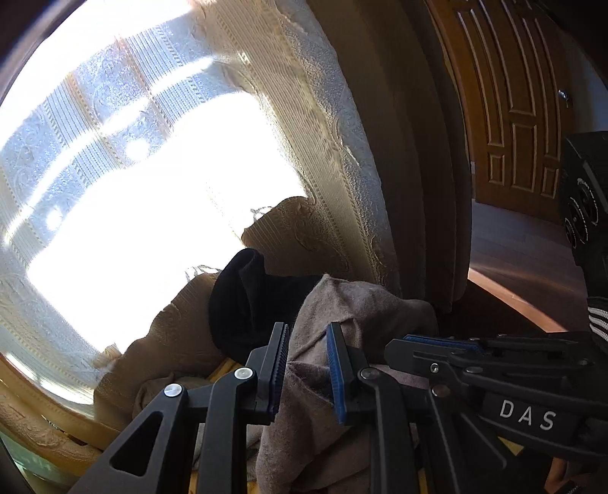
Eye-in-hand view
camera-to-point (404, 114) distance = 38.5cm
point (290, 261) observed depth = 44.5cm
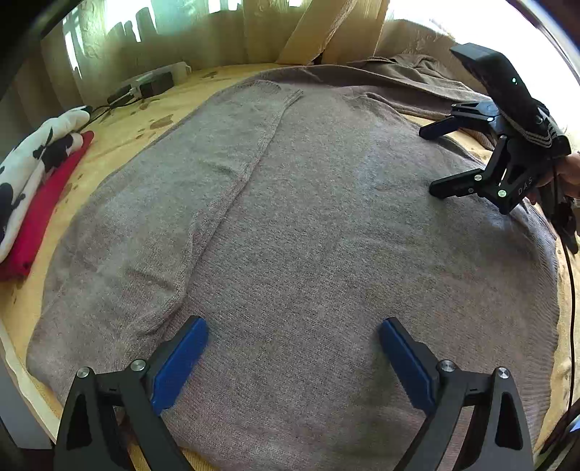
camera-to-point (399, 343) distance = 8.5cm
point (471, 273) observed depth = 12.3cm
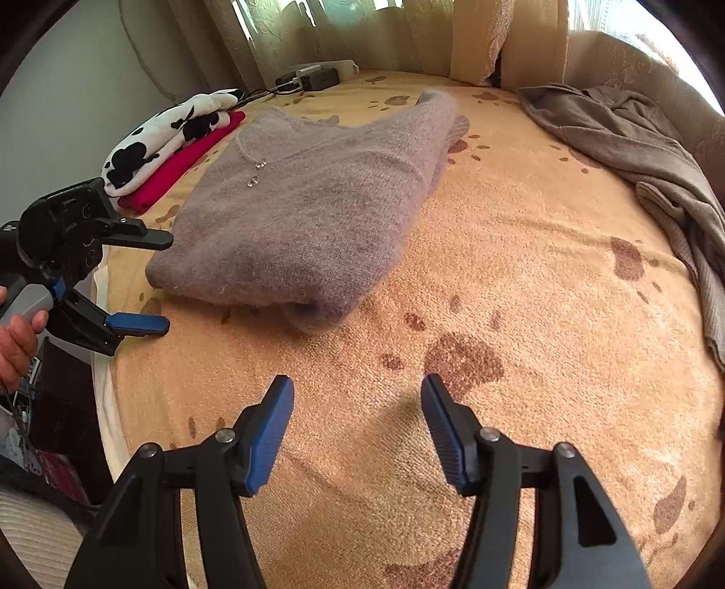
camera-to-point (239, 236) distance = 14.3cm
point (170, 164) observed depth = 34.8cm
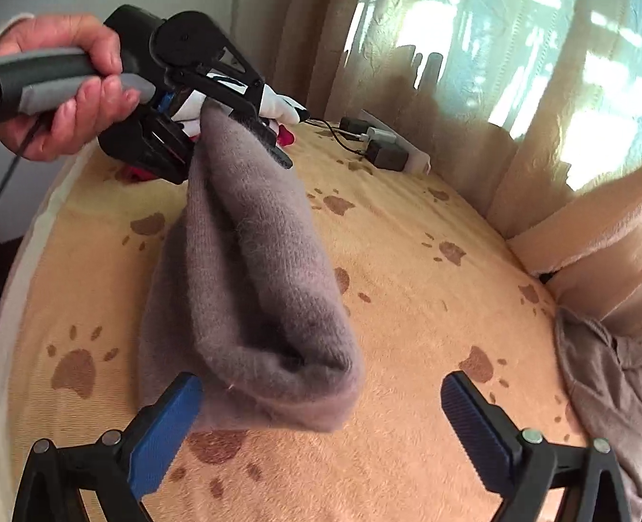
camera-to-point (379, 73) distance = 59.6cm
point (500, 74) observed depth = 34.7cm
